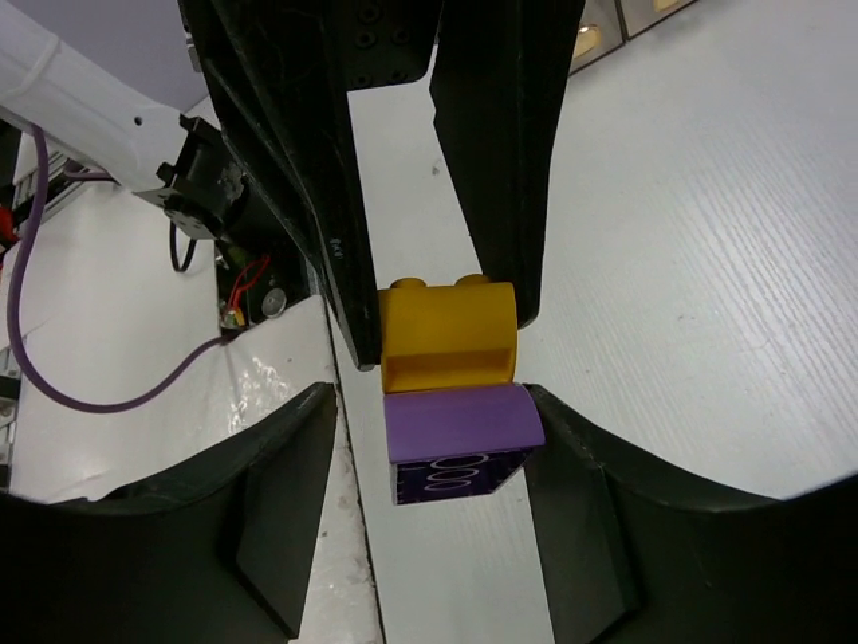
(1) Robot, how far are your fingertips from the purple brick?
1. 16 mm 2. 70 mm 3. 43 mm 4. 26 mm
Solution: 3. 43 mm
